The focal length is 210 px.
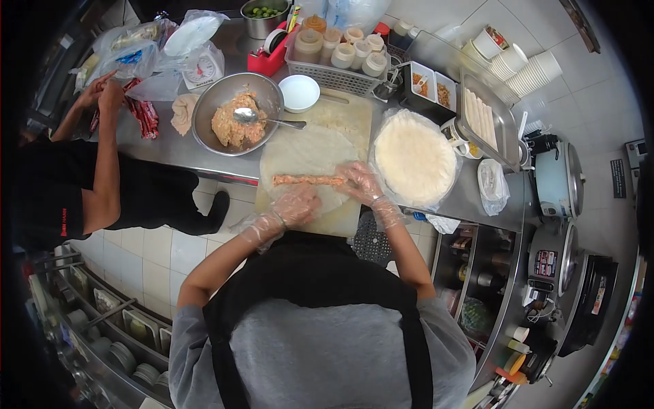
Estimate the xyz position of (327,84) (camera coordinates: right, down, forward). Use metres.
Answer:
(-0.016, -0.338, 0.499)

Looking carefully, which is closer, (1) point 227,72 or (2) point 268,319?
(2) point 268,319

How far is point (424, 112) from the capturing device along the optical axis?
1.871 ft

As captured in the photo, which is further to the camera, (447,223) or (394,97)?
(447,223)

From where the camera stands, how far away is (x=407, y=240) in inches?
17.08

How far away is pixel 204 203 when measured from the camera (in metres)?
1.145

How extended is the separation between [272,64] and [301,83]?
12.0 centimetres

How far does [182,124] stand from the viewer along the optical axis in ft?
1.407

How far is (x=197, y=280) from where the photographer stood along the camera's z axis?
28.9cm

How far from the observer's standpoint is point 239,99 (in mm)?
441

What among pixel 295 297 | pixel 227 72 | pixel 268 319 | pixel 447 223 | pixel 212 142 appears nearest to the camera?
pixel 268 319

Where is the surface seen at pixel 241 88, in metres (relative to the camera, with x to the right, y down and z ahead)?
(-0.237, -0.309, 0.439)

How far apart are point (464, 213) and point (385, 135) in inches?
14.75

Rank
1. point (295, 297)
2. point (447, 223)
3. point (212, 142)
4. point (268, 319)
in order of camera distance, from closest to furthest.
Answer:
point (268, 319) → point (295, 297) → point (212, 142) → point (447, 223)

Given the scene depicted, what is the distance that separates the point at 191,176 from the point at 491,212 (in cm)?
120.7

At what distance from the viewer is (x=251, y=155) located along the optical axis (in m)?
0.474

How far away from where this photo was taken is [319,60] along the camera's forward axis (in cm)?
43.7

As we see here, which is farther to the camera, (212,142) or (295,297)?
(212,142)

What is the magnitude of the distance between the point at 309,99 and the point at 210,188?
1.082 metres

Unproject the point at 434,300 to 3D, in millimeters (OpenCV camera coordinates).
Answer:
(170, 155, 301)

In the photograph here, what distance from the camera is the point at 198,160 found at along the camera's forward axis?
45.9 cm

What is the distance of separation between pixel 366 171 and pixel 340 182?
0.067 m

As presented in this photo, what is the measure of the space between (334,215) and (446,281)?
1389 millimetres
